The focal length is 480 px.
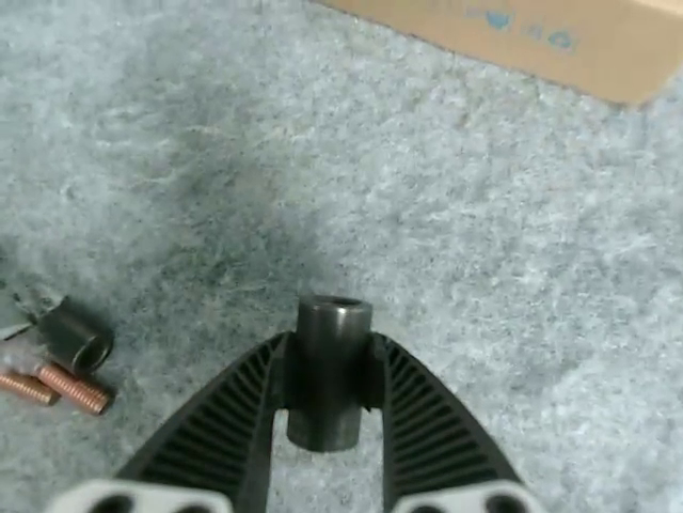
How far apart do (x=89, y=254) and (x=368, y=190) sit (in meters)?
0.114

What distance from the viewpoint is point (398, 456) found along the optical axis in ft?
0.282

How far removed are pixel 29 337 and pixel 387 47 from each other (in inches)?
7.16

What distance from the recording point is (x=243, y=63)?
0.657 feet

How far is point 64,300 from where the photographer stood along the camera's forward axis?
0.622 feet

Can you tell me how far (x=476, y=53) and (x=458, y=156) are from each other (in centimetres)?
4.2

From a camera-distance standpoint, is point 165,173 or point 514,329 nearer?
point 514,329

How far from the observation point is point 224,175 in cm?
19.1

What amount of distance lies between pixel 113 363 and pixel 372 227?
11.1cm

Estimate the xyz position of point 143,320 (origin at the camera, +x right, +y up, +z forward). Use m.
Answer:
(-0.080, -0.024, 0.184)

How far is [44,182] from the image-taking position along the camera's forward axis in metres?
0.200

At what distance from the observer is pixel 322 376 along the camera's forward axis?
0.115m

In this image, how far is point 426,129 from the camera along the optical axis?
0.613ft

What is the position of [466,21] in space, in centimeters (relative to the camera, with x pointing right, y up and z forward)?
(4.1, 8.5, 17.4)

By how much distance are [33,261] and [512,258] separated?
0.614 feet

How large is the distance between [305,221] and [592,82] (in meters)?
0.117

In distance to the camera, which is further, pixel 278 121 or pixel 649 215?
pixel 278 121

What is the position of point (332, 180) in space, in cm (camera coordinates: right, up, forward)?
(-0.8, 3.0, 18.7)

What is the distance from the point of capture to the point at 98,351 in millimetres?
179

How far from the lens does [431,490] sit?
7.8 centimetres
